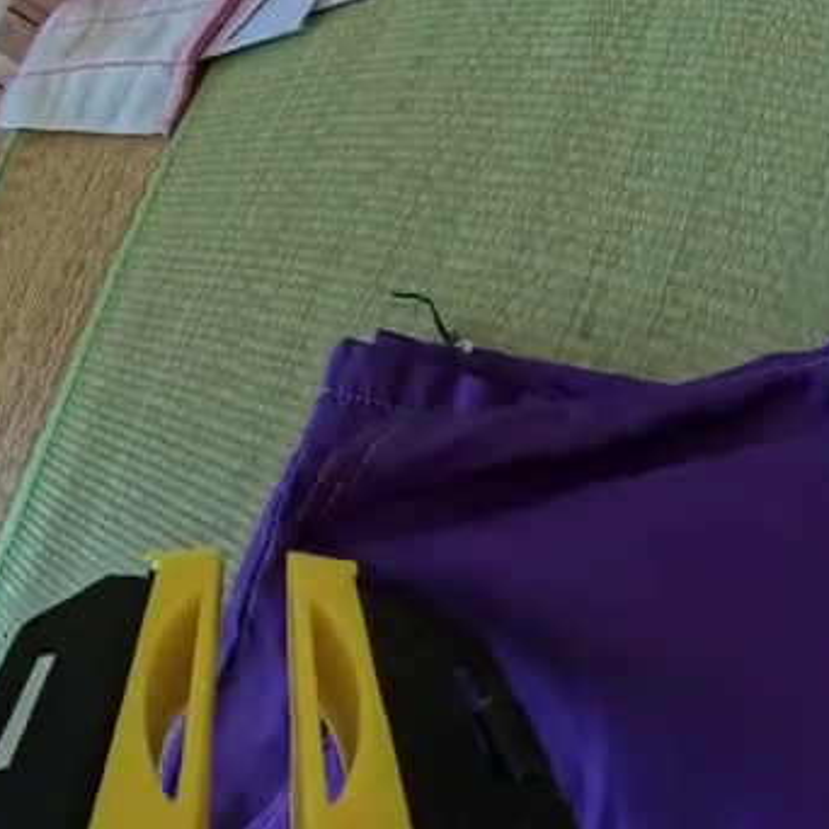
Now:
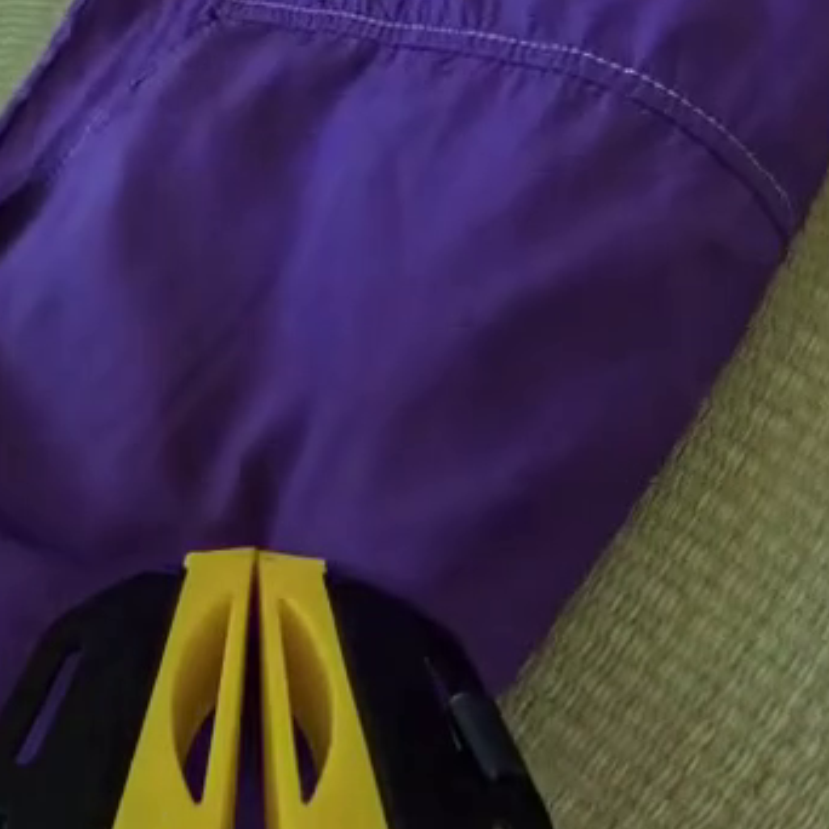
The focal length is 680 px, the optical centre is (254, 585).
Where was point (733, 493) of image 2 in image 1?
out of view
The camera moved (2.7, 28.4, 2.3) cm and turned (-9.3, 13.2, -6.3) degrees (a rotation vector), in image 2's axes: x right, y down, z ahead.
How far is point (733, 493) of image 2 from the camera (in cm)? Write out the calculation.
In image 1: out of view, so can't triangulate
Estimated depth ~ 19.6 cm
